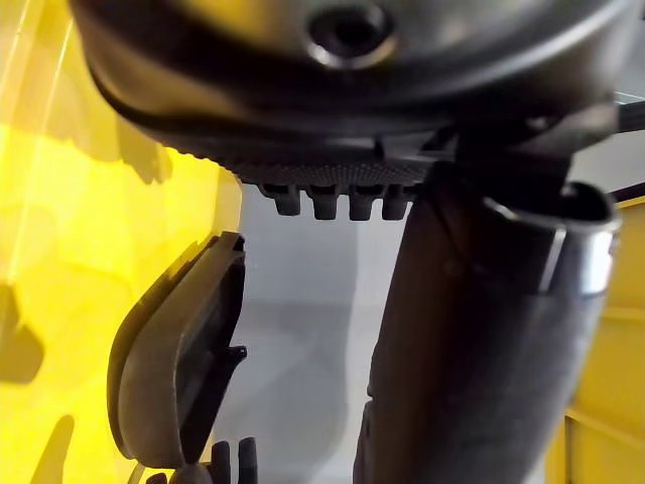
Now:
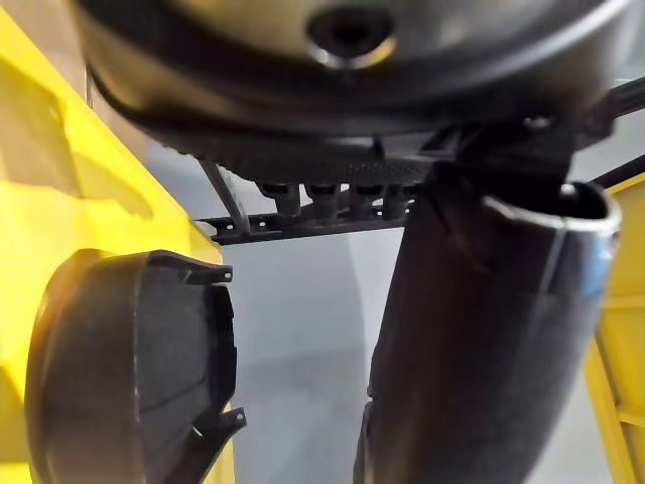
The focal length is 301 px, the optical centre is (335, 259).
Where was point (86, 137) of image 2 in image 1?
hidden
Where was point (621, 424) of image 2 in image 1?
[566, 419]
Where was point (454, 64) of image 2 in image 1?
on the gripper
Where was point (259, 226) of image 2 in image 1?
hidden
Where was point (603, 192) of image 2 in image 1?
on the gripper
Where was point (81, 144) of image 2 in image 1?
hidden
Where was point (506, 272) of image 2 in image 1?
on the gripper
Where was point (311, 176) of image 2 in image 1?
on the gripper
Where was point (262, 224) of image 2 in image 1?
hidden
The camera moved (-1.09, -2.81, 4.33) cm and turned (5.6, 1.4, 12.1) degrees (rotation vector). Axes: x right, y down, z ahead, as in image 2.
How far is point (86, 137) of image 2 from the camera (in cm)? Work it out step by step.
Match in image 1: hidden, so can't triangulate
Estimated depth ≈ 18.1 cm
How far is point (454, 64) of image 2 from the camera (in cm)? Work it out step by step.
Match in image 1: it moves with the camera, so can't triangulate
Estimated depth ≈ 4.3 cm
